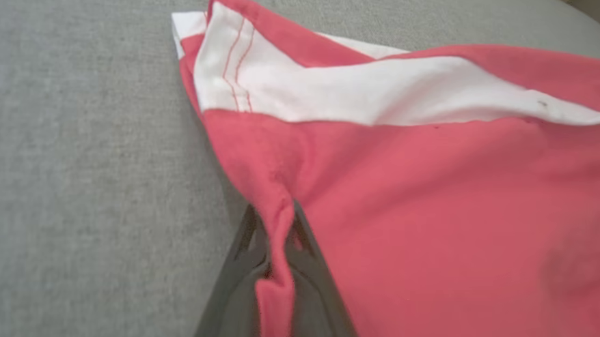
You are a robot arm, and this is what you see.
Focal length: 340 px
Along the camera's viewing axis, the spot at 235,35 is 4.9 inches out.
From where the picture was taken, the spot at 77,272 is about 3.5 inches away.
The spot at 77,272 lies at a distance from the spot at 531,92 of about 8.4 inches.
Compared with the spot at 145,322, the spot at 531,92 is farther from the lens by 3.4 inches.
Measured from the camera, the spot at 17,72 is 4.1 inches away.
The depth at the spot at 567,113 is 7.1 inches.
The spot at 64,320 lies at roughly 3.3 inches from the camera.
Measured point to point, the spot at 567,113 and the spot at 64,320 are 9.2 inches apart.
